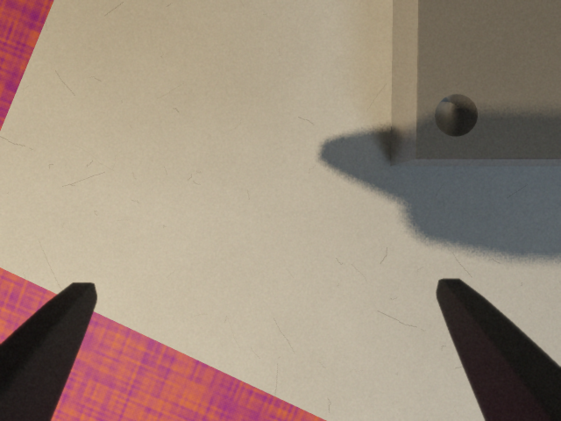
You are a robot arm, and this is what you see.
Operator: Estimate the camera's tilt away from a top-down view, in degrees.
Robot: 4 deg
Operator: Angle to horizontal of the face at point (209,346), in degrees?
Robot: 0 deg
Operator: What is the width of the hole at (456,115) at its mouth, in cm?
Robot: 2cm
